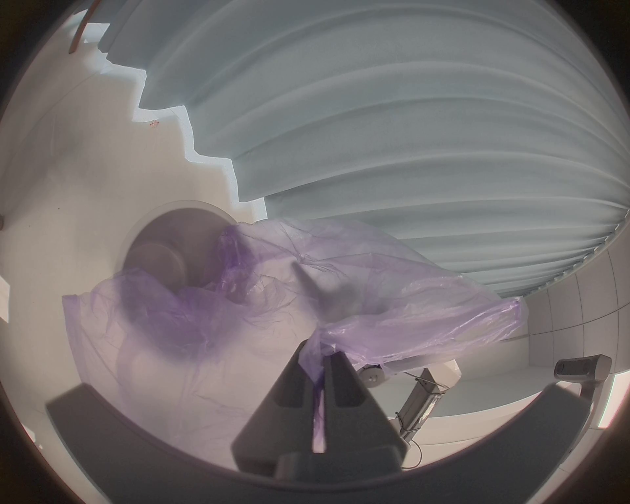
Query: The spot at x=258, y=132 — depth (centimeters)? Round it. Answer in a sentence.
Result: It's 38 centimeters away.
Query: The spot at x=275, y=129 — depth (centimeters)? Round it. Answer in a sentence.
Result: It's 39 centimeters away.
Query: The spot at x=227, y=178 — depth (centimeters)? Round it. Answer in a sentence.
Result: It's 51 centimeters away.
